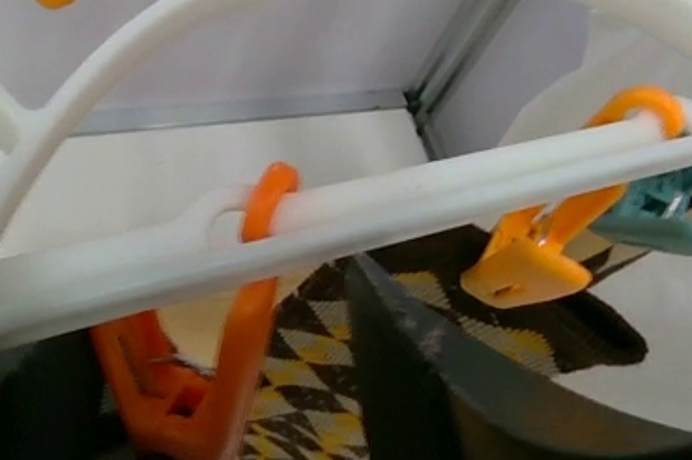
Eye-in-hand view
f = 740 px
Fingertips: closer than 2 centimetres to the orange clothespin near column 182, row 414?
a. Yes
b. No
b
